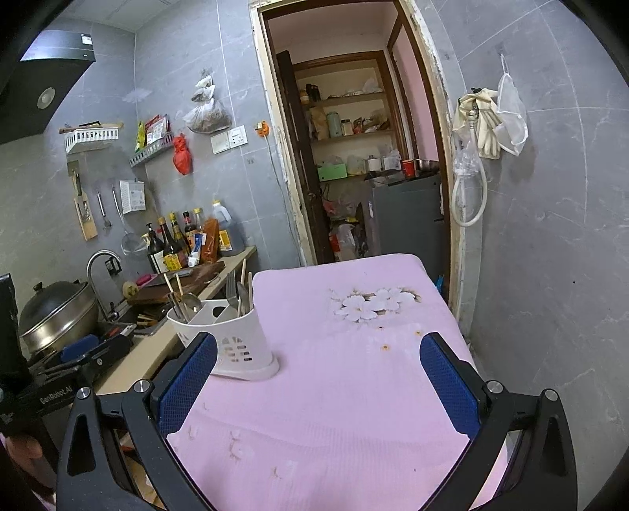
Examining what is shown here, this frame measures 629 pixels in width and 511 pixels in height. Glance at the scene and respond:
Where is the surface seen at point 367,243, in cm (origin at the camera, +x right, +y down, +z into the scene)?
(41.1, -17.6, 189.8)

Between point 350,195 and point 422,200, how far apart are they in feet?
3.312

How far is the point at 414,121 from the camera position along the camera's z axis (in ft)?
5.231

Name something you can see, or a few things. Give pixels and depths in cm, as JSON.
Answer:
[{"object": "caddy", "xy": [232, 338], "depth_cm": 33.9}]

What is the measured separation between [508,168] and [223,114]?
1.124 meters

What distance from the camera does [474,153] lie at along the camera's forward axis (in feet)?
2.211

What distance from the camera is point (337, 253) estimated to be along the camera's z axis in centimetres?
199.8

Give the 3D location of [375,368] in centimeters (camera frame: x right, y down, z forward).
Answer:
(9.3, 16.0, 34.3)

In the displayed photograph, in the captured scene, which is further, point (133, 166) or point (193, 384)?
point (133, 166)

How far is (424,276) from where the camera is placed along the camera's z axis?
22.05 inches

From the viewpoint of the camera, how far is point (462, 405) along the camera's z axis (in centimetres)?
6.3

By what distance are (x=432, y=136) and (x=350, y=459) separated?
1744 mm

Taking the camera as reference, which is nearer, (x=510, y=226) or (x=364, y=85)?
(x=510, y=226)

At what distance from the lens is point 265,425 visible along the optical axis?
0.271m

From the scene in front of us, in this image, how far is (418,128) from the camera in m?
1.539

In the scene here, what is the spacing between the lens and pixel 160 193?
40.73 inches

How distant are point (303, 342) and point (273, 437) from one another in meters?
0.211

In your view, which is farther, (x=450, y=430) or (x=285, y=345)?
(x=285, y=345)
